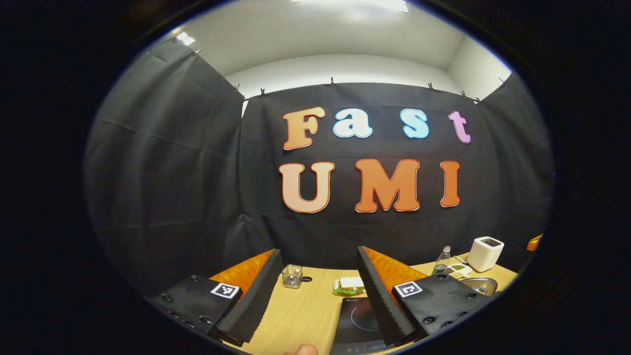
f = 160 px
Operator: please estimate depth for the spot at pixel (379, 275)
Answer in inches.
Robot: It's about 3.3 inches away.
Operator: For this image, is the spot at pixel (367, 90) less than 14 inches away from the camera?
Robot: No.
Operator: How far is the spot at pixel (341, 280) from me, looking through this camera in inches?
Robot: Its depth is about 21.0 inches.
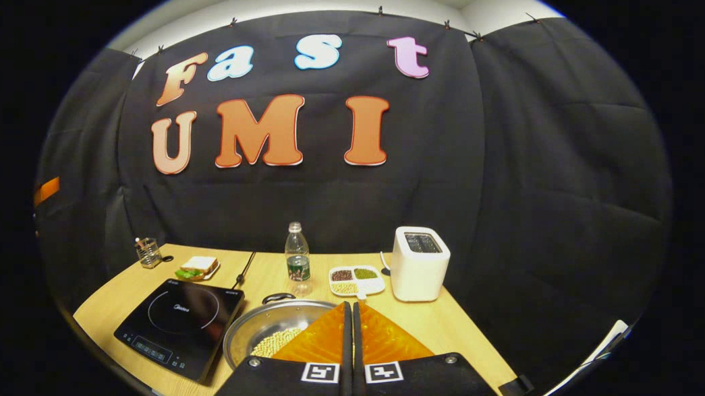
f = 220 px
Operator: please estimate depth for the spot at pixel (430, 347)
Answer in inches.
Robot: It's about 12.1 inches away.
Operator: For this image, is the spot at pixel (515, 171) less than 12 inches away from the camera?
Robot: No.
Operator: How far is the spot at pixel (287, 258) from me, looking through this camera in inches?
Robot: Its depth is about 19.1 inches.
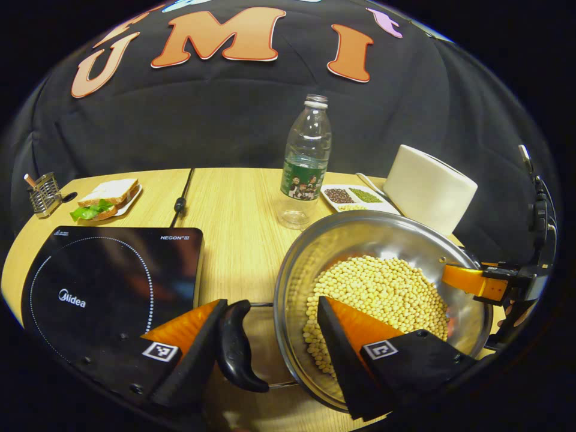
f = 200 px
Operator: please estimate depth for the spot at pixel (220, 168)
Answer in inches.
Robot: It's about 17.9 inches away.
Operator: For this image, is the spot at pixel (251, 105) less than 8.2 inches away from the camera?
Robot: No.
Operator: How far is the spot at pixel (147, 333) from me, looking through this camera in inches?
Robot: Its depth is about 2.6 inches.
